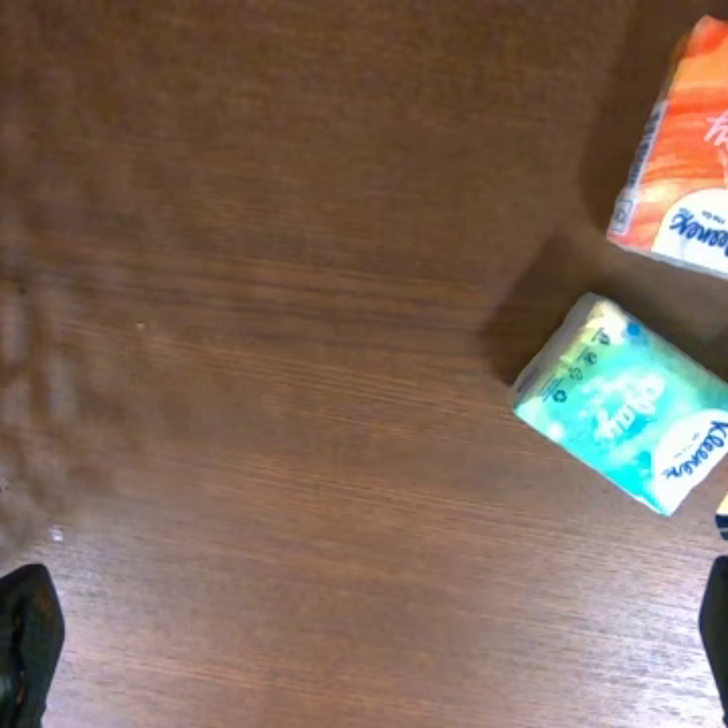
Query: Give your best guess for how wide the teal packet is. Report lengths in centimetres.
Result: ~5.3cm
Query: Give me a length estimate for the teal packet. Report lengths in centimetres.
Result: ~7.5cm
